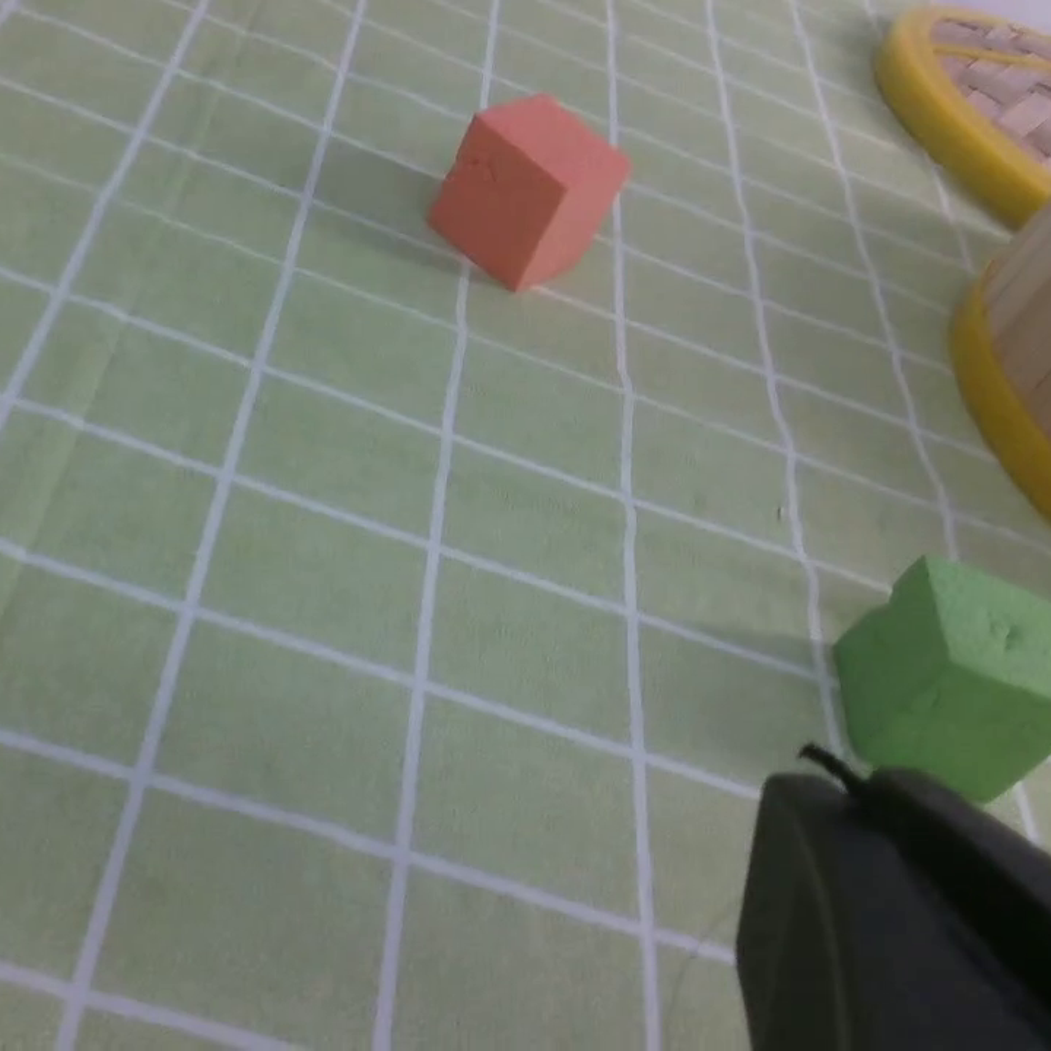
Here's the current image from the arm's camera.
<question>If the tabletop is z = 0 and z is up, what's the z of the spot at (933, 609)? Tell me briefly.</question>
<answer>It's 1.2 inches up.</answer>
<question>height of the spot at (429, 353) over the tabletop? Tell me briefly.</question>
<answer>It's 0.0 inches up.</answer>
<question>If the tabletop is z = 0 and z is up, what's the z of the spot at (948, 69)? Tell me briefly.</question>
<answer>It's 0.7 inches up.</answer>
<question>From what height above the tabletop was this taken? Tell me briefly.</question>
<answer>It's 7.6 inches up.</answer>
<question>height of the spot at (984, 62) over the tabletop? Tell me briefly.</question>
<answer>Its height is 0.9 inches.</answer>
